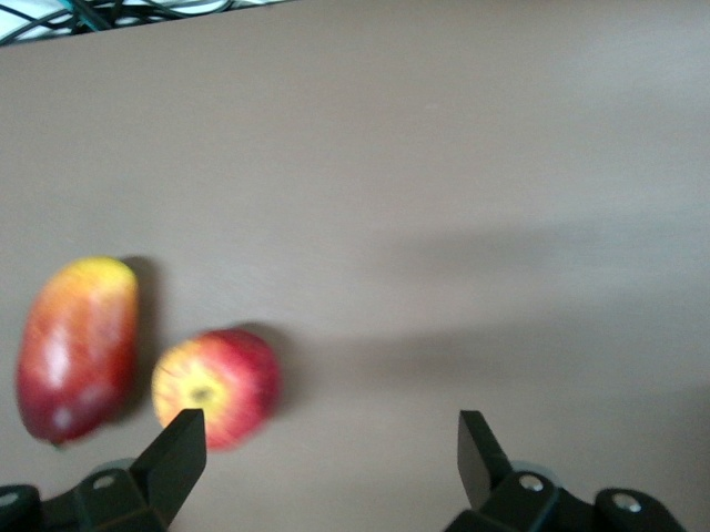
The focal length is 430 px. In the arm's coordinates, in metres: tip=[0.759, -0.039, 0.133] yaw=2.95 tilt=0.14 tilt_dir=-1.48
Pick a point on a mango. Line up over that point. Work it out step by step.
Mango: pixel (77, 347)
Where the gripper would land: (352, 370)
Gap right in the picture ≈ -0.162 m
Gap up in the picture ≈ 0.025 m
Picture right, in the arm's axes = (cos(yaw), sin(yaw)) = (cos(2.95), sin(2.95)) = (-0.982, 0.190)
Picture up, in the arm's axes = (-sin(yaw), cos(yaw)) = (-0.190, -0.982)
Move = gap right * picture right + gap up * picture up = -0.162 * (-0.982, 0.190) + 0.025 * (-0.190, -0.982) = (0.154, -0.055) m
Target = tip + move = (0.759, -0.039) + (0.154, -0.055) = (0.913, -0.094) m
Length of the move = sqrt(0.154^2 + (-0.055)^2) = 0.164 m
Lined up before the move (within 0.02 m)? 0.164 >= 0.02, so no
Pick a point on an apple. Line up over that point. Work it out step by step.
Apple: pixel (216, 386)
Where the gripper would land: (352, 370)
Gap right in the picture ≈ -0.072 m
Gap up in the picture ≈ 0.003 m
Picture right, in the arm's axes = (cos(yaw), sin(yaw)) = (cos(2.95), sin(2.95)) = (-0.982, 0.190)
Picture up, in the arm's axes = (-sin(yaw), cos(yaw)) = (-0.190, -0.982)
Move = gap right * picture right + gap up * picture up = -0.072 * (-0.982, 0.190) + 0.003 * (-0.190, -0.982) = (0.070, -0.017) m
Target = tip + move = (0.759, -0.039) + (0.070, -0.017) = (0.829, -0.056) m
Length of the move = sqrt(0.070^2 + (-0.017)^2) = 0.072 m
Lined up before the move (within 0.02 m)? 0.072 >= 0.02, so no
